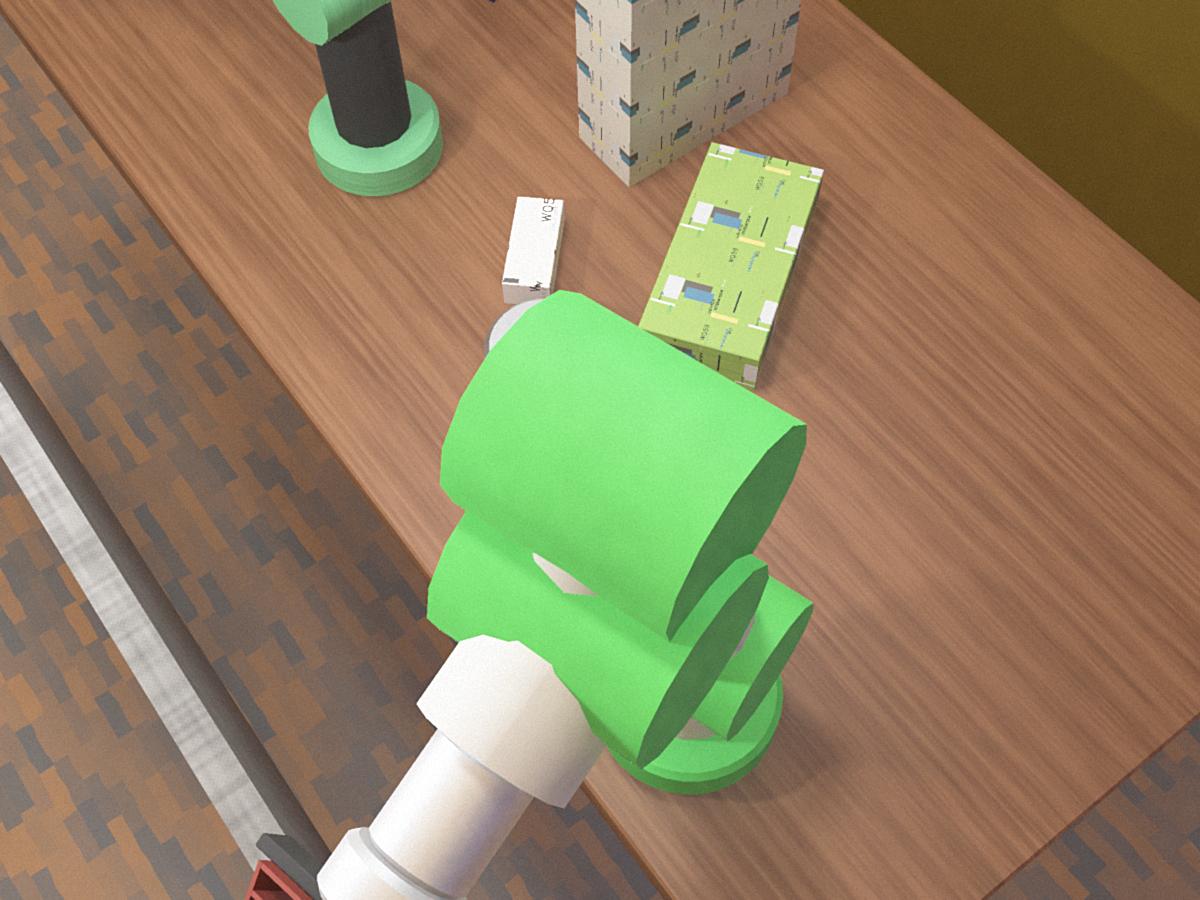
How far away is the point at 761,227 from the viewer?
1013 millimetres

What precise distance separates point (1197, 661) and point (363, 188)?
0.687 metres

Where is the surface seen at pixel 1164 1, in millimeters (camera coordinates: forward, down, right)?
(1260, -410, 516)

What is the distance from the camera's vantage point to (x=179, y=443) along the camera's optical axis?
1.741 metres

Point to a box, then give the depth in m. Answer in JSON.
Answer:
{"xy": [733, 260], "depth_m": 0.998}

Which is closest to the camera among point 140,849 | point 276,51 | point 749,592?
point 749,592

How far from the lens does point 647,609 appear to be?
1.471 feet

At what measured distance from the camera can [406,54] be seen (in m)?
1.161

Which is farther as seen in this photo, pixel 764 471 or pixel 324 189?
pixel 324 189

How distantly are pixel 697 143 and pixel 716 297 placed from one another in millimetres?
182

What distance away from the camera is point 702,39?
100.4cm

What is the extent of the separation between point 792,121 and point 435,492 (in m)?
0.435

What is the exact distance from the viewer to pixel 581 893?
1.459 metres

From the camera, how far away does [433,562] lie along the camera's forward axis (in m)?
0.924

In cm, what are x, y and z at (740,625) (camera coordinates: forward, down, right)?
(52.3, 6.7, 5.3)

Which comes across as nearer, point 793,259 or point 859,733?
point 859,733

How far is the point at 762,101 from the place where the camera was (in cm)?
111.7

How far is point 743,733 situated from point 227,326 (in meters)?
1.207
